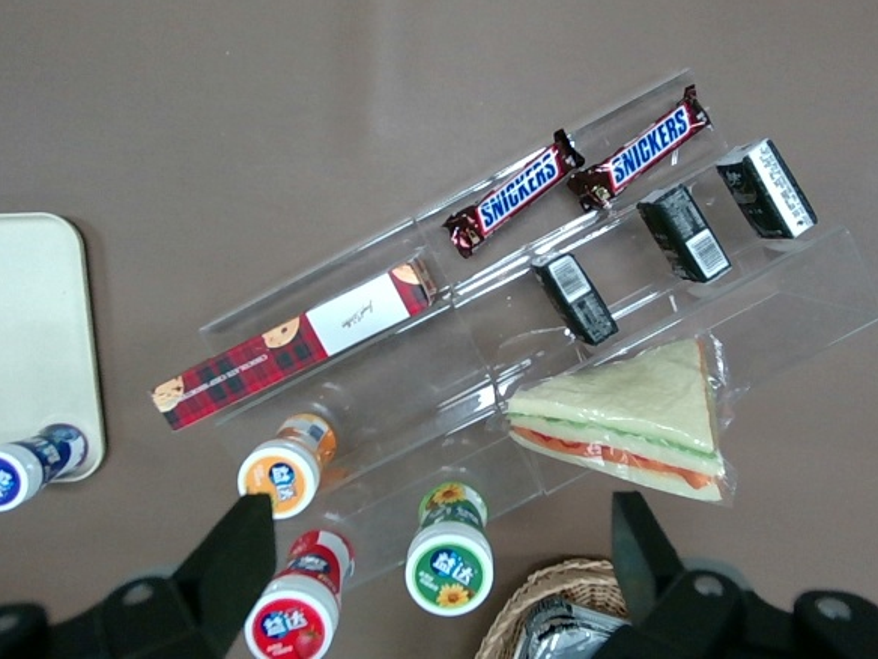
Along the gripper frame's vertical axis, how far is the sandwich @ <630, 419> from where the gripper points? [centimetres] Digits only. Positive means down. 4.4
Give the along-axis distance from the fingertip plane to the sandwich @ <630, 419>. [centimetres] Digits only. 19.2
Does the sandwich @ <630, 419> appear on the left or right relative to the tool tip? right
